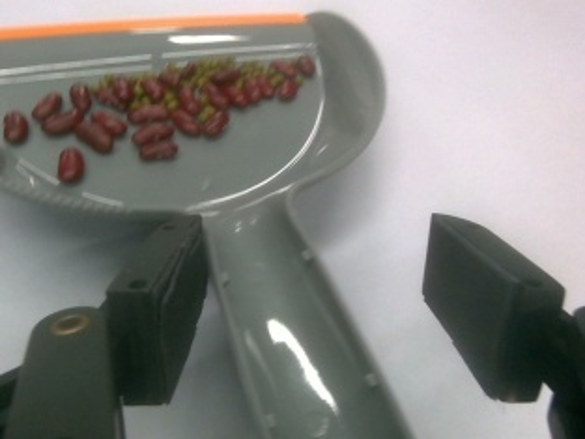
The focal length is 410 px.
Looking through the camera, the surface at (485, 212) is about 0.181 m away.
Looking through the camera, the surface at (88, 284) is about 0.127 m away.
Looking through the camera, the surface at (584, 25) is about 0.315 m away.
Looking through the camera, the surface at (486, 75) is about 0.249 m away.
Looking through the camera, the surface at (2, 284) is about 0.124 m away.
